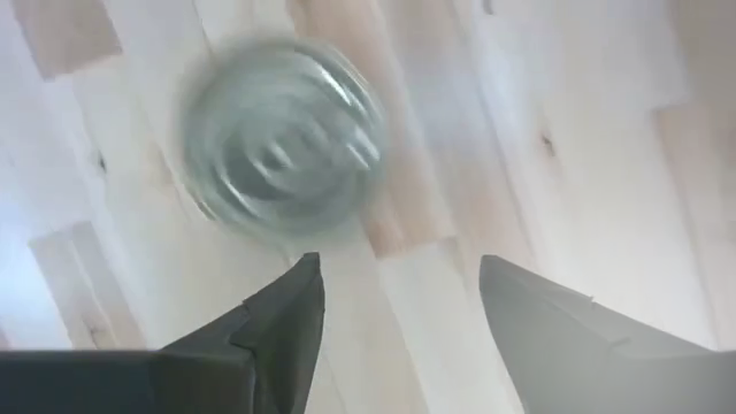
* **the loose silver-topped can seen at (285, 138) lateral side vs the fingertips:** left
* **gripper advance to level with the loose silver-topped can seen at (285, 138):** 4 in
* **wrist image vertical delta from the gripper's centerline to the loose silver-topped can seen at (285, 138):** up by 1 in
